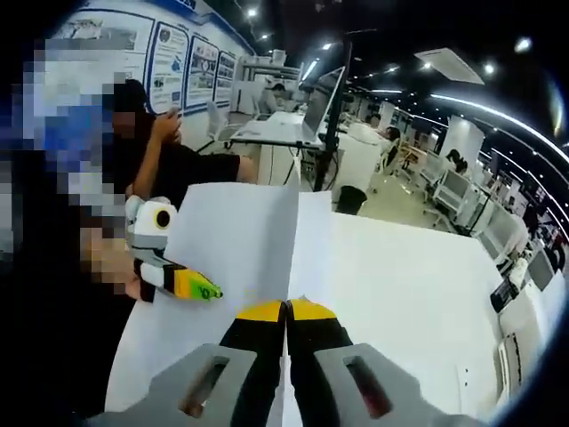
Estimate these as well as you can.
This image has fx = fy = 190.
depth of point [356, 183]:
181.6 centimetres
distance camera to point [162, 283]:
15.1 centimetres
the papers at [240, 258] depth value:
17.4 centimetres
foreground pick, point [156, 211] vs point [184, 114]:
point [156, 211]
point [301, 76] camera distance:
339.9 centimetres
